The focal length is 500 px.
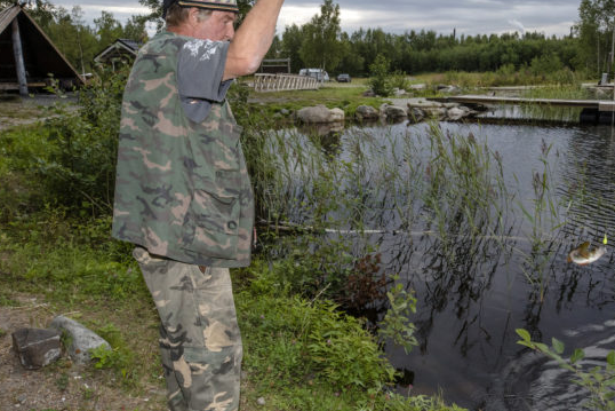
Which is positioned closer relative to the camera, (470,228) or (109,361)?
(109,361)

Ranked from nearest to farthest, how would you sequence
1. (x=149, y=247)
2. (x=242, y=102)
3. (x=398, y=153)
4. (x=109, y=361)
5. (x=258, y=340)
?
1. (x=149, y=247)
2. (x=109, y=361)
3. (x=258, y=340)
4. (x=242, y=102)
5. (x=398, y=153)

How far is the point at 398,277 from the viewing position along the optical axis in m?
7.11

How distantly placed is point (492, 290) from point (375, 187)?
332 centimetres

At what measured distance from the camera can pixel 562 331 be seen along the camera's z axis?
579cm

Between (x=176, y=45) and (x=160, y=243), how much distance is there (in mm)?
946

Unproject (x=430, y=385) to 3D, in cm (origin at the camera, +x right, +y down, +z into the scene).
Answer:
(123, 178, 492)

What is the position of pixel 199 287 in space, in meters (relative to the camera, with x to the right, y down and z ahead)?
(-0.54, 0.42, 2.57)

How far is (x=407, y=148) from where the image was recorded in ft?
31.7

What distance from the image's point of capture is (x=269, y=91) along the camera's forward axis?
32.0m

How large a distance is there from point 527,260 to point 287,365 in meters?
4.68

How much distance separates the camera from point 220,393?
267 cm

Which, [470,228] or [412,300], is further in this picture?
[470,228]

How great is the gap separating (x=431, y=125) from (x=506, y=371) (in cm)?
467

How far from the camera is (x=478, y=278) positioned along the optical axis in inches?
283

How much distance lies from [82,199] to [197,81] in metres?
5.59

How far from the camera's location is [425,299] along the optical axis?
6.67m

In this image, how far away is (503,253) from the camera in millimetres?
7762

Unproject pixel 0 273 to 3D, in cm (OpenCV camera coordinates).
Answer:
(-308, 68, 530)

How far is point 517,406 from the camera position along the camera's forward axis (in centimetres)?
449

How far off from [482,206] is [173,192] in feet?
21.9

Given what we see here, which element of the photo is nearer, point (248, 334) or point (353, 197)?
point (248, 334)

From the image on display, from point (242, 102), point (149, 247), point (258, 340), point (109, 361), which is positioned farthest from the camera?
point (242, 102)
